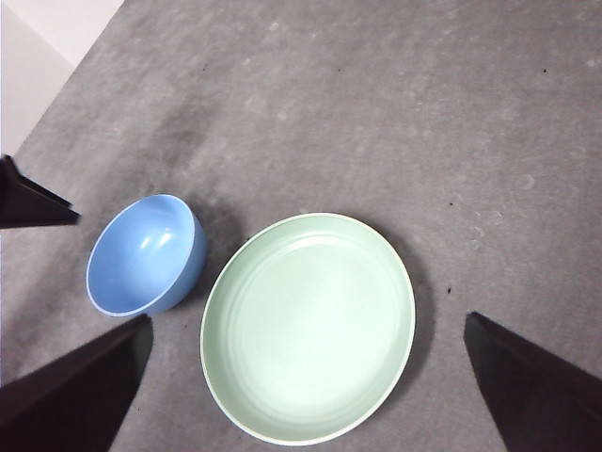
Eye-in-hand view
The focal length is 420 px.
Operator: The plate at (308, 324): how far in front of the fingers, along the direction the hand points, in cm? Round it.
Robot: 22
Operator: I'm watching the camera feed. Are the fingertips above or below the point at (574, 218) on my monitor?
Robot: below
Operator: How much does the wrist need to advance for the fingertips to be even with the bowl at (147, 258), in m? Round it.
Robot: 0.34
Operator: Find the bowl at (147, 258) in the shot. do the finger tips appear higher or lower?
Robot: lower
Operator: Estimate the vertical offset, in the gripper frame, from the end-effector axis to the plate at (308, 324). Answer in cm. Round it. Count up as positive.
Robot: -15
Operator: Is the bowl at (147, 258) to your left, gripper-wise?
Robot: yes
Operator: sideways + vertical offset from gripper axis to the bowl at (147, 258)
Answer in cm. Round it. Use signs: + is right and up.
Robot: (-19, -14)
